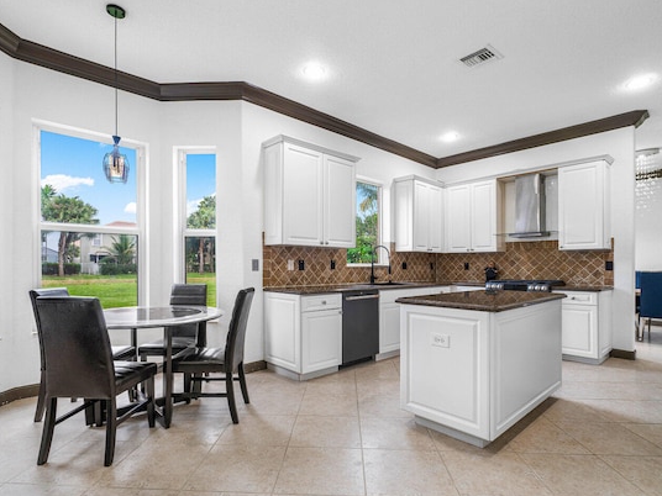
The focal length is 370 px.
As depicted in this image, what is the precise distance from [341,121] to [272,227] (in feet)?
5.66

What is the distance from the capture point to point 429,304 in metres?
2.38

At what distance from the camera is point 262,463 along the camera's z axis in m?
2.03

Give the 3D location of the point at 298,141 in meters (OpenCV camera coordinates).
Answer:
(-0.33, -1.07, 3.76)

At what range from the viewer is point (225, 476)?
1897mm

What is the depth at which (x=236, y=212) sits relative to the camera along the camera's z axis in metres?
3.66

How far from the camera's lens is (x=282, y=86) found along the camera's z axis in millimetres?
3691

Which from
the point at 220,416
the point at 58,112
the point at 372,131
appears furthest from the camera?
the point at 372,131

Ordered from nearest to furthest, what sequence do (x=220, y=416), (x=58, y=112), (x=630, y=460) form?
(x=630, y=460) → (x=220, y=416) → (x=58, y=112)

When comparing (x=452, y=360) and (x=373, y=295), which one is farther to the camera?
(x=373, y=295)

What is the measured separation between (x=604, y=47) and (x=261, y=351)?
399 centimetres

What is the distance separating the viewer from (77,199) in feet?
11.0

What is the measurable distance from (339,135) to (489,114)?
177 centimetres

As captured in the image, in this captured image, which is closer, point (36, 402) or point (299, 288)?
point (36, 402)

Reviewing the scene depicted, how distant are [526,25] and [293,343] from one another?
3.16 metres

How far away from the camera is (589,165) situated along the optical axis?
4322 mm

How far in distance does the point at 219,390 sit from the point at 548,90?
424 centimetres

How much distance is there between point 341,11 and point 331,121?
74.1 inches

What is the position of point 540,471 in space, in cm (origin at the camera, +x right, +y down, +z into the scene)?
(109, 117, 196)

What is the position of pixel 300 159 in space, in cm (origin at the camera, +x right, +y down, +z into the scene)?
(-31, -90, 381)

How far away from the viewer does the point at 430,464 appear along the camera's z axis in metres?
2.03

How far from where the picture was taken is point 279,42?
2.96m
